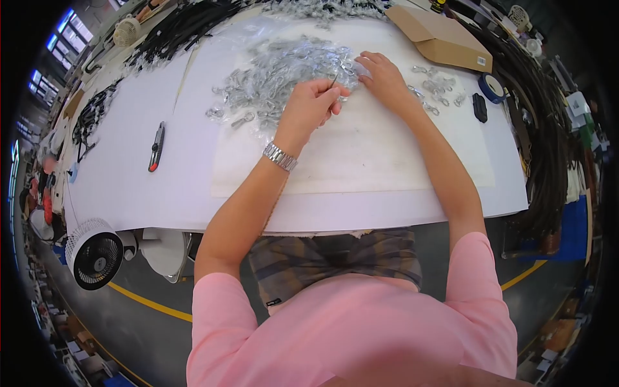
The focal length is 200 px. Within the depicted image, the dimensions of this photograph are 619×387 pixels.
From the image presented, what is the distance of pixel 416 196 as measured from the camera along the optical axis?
36.0 centimetres

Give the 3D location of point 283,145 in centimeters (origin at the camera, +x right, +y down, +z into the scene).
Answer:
(-4.4, -7.0, 28.2)

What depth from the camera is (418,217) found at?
14.11 inches

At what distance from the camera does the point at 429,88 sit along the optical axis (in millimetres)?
420

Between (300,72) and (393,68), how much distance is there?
0.216 metres

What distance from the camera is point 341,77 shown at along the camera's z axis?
14.97 inches

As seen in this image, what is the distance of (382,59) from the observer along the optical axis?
374mm

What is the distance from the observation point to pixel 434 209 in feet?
1.173

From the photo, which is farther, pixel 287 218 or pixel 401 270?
pixel 401 270

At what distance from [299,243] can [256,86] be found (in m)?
0.429

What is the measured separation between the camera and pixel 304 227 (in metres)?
0.379

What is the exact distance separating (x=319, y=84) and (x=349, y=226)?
0.267 m

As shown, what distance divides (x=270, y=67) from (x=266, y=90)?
0.202ft

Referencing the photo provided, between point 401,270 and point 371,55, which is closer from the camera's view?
point 371,55

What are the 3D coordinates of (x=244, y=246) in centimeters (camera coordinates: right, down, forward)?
(-11.7, 8.9, 31.3)

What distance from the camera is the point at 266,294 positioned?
1.566 ft

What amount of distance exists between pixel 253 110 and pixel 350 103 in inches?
8.82

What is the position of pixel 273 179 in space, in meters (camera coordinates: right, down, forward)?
(-0.061, -0.023, 0.299)

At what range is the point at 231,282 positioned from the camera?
0.859 ft

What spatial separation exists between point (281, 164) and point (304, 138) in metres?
0.055
